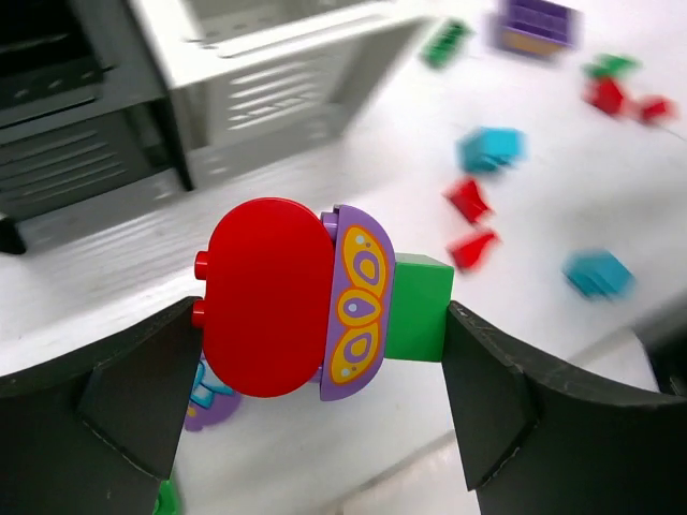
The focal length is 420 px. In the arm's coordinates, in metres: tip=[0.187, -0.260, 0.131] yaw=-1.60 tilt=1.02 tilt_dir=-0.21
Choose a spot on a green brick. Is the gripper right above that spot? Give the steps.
Green brick: at (423, 281)
Going straight down, the gripper lands at: (320, 308)
Gap right in the picture: about 0.028 m
Gap up in the picture: about 0.009 m
Picture right, in the arm's axes = (cos(yaw), sin(yaw)) = (cos(-1.60), sin(-1.60)) = (-0.029, -1.000)
Picture up, in the arm's axes = (-sin(yaw), cos(yaw)) = (1.000, -0.029)
Move = gap right * picture right + gap up * picture up = 0.028 * (-0.029, -1.000) + 0.009 * (1.000, -0.029) = (0.008, -0.028) m
New position = tip + move = (0.187, -0.260) + (0.008, -0.028) = (0.195, -0.288) m
Distance to move = sqrt(0.008^2 + (-0.028)^2) = 0.029 m
Lined up (within 0.02 m)? 0.029 >= 0.02, so no
